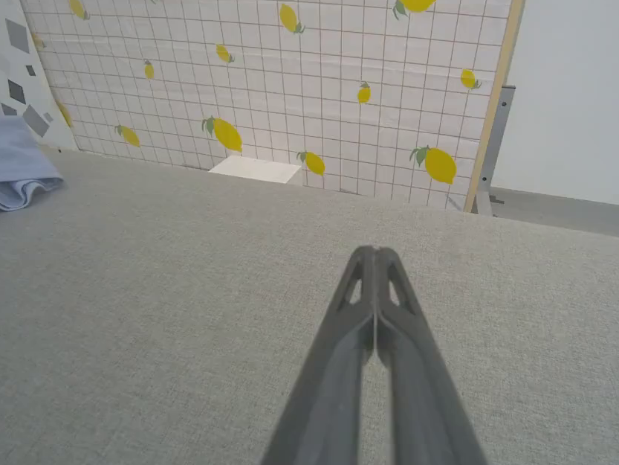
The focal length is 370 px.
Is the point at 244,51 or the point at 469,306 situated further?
the point at 244,51

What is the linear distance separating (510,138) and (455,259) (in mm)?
789

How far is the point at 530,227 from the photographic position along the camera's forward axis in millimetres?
389

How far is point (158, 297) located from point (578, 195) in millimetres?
1106

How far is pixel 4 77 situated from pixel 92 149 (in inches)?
13.08

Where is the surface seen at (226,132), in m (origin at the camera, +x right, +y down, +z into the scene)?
(-0.226, -0.280, 1.052)

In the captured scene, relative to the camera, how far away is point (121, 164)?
21.39 inches

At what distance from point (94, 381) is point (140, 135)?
1.062 m

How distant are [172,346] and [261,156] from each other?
2.744ft

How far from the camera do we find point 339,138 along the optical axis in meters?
0.934

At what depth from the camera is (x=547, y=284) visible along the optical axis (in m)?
0.302

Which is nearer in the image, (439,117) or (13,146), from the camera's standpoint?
(13,146)

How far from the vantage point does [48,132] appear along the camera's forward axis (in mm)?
1307

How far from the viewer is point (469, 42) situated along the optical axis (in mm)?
705

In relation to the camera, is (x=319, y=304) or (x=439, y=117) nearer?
(x=319, y=304)

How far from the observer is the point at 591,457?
0.188m

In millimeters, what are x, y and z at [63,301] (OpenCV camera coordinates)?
(-192, 54, 316)

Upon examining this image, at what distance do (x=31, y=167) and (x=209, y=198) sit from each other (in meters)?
0.199

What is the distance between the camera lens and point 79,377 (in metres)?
0.260

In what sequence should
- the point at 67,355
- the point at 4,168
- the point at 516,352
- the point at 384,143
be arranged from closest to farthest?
1. the point at 516,352
2. the point at 67,355
3. the point at 4,168
4. the point at 384,143

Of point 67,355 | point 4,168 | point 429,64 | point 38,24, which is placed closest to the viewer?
point 67,355

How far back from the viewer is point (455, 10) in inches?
26.96

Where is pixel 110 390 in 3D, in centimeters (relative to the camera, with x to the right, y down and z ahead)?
(-12.4, 10.0, 25.0)
